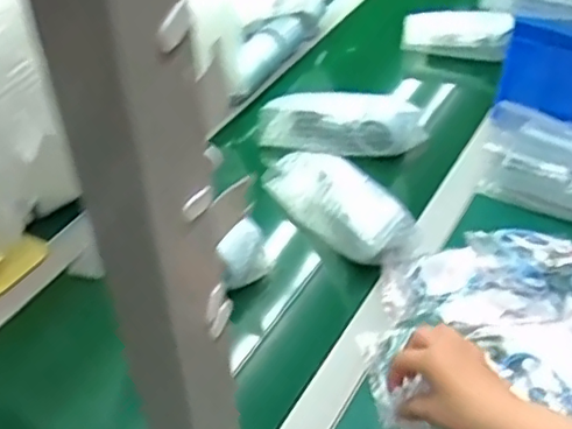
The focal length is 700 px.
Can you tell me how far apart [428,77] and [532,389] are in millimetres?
648

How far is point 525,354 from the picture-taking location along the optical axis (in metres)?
0.648

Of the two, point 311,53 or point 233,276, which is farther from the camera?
point 311,53

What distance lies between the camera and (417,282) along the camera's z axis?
737mm

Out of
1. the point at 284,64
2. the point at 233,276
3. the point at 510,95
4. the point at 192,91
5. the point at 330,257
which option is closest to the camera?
the point at 192,91

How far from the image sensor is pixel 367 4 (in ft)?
3.528

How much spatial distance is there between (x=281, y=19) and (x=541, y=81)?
1.287 ft

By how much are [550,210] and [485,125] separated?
156mm

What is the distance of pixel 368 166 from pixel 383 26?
11.52 inches

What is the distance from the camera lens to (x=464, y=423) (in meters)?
0.507

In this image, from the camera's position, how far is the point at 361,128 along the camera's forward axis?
2.927 feet

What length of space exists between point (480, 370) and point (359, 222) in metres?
0.288

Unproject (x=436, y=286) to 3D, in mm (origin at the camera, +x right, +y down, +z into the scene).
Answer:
(160, 76, 738)

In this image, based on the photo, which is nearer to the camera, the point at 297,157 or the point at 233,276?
the point at 233,276

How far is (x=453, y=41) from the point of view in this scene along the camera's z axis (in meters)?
1.043

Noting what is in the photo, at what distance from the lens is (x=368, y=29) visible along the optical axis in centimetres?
110.0

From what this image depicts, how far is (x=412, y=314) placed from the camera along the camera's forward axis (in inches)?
28.51

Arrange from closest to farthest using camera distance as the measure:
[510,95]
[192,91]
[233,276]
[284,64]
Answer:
[192,91] → [233,276] → [510,95] → [284,64]

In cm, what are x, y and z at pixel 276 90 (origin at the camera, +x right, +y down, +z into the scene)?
(-1.5, -20.7, 116.7)

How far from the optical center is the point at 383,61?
113.1 centimetres

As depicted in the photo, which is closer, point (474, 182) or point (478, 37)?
point (474, 182)

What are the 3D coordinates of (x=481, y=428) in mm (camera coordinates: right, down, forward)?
(140, 153, 495)

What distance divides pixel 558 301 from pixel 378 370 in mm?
206
